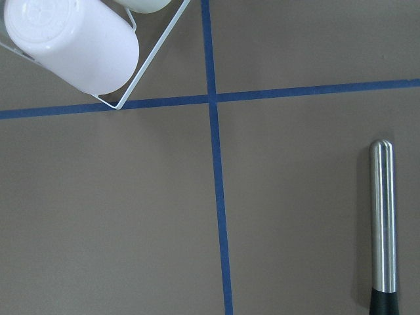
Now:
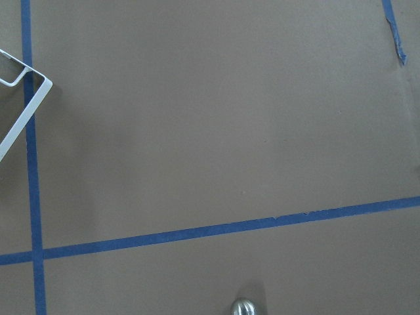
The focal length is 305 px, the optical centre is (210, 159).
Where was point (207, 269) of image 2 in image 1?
[349, 117]
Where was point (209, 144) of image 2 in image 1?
[358, 12]
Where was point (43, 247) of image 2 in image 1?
[217, 92]
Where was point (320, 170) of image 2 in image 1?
out of view
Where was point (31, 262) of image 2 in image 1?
[207, 103]
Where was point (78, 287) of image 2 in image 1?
[245, 125]
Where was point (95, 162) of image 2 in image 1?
[260, 23]
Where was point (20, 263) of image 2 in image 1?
[198, 103]
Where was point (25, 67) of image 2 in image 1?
out of view
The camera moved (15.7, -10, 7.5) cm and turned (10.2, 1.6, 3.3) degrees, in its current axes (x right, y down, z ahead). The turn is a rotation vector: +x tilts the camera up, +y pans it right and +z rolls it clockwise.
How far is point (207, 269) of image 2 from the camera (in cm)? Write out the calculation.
Same point in image 1: (349, 117)
Lens distortion: small
Without the rotation = (349, 117) rotated by (-10.2, -1.6, -3.3) degrees = (336, 164)
Shift in x = 336 - 207 = 129 px
Pixels from centre = 336 - 210 = 126 px
Depth = (focal length * move right - pixels from centre * move ahead) / shift = (305 * 15.7 - 126 * 7.5) / 129 = (4788.5 - 945) / 129 = 3843.5 / 129 = 29.8 cm
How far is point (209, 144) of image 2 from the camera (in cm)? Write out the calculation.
Same point in image 1: (358, 12)
Lens distortion: small
Without the rotation = (358, 12) rotated by (-10.2, -1.6, -3.3) degrees = (332, 68)
Shift in x = 332 - 209 = 123 px
Pixels from centre = 332 - 210 = 122 px
Depth = (focal length * move right - pixels from centre * move ahead) / shift = (305 * 15.7 - 122 * 7.5) / 123 = (4788.5 - 915) / 123 = 3873.5 / 123 = 31.5 cm
